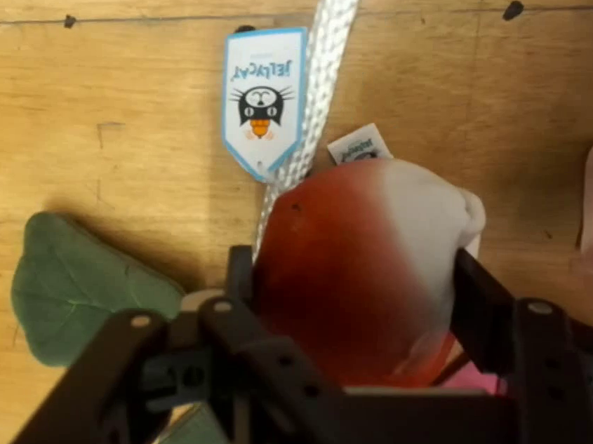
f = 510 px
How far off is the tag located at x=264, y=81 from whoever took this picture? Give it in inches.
7.0 in, roughly.
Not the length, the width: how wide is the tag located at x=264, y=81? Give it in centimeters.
Best guess: 2.9 cm.
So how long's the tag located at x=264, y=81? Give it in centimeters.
I make the tag located at x=264, y=81 about 5.3 cm.
